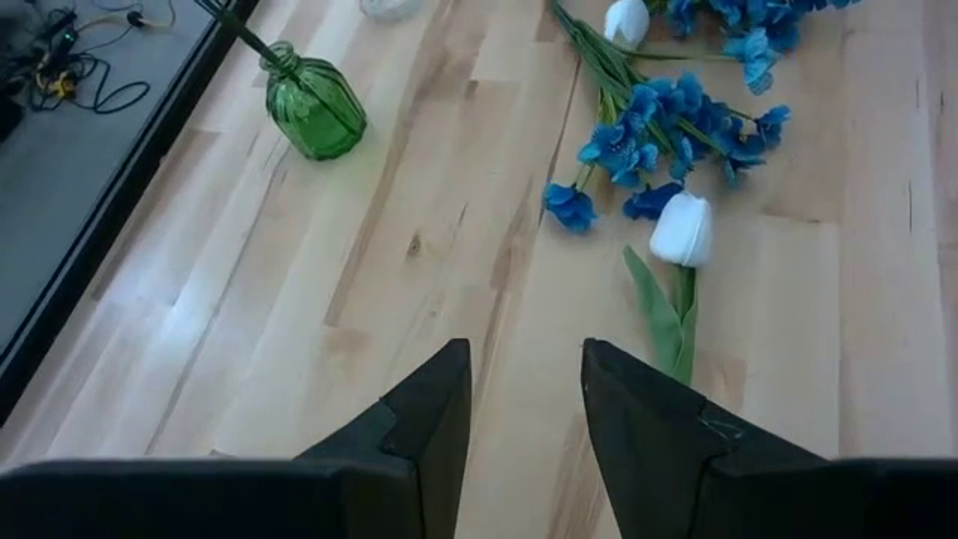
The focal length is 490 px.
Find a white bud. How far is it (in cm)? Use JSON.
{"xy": [680, 244], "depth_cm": 27.1}
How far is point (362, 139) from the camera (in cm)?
39.6
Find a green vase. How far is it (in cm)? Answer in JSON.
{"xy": [315, 107], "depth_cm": 35.9}
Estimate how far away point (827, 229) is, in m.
0.28
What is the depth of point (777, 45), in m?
0.34
